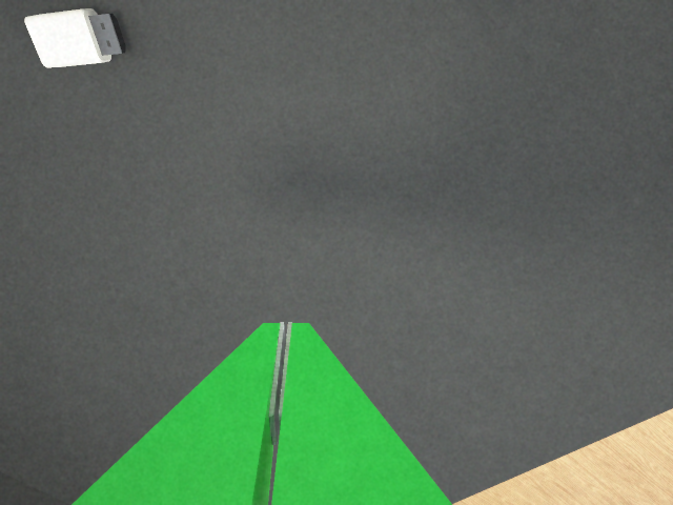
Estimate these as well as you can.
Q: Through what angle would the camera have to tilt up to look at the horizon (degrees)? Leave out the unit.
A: 58
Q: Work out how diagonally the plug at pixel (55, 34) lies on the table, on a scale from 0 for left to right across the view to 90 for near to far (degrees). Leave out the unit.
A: 6
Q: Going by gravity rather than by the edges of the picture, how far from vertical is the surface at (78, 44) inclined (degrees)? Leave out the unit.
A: 90
